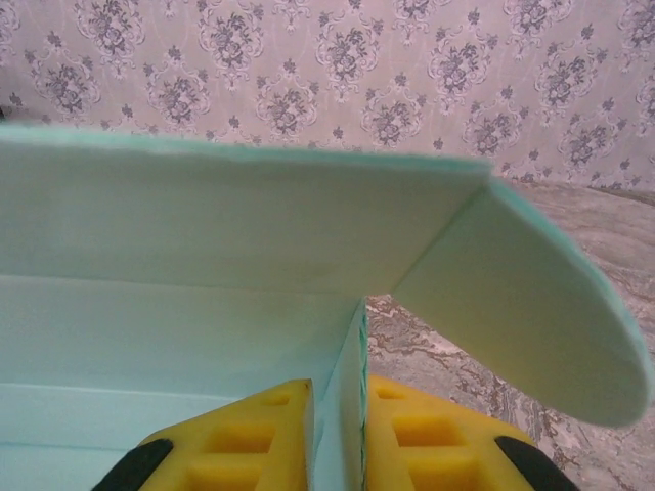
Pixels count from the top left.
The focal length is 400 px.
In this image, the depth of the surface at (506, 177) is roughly 48.0 centimetres.
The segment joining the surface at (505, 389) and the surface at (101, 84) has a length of 45.7 centimetres.
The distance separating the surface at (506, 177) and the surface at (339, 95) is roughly 22.4 centimetres.
